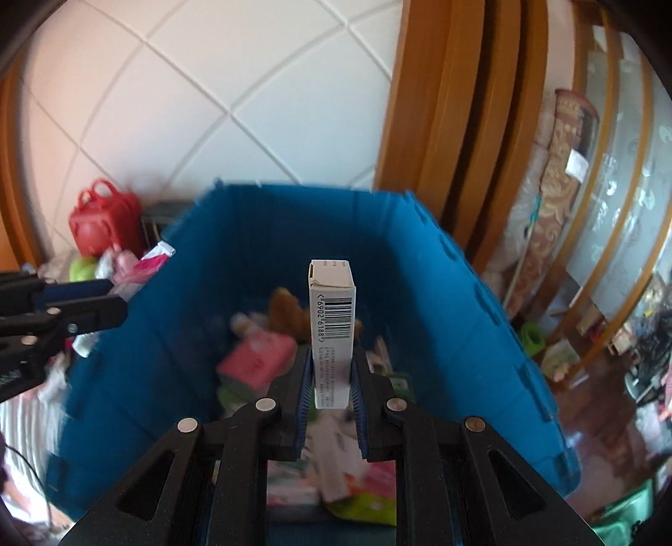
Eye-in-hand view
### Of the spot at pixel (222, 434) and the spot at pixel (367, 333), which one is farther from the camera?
spot at pixel (367, 333)

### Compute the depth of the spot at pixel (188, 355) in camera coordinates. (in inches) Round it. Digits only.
12

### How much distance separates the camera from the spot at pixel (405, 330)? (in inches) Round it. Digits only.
17

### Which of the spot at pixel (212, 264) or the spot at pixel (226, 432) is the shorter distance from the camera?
spot at pixel (226, 432)

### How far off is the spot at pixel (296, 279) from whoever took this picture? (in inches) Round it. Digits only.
24

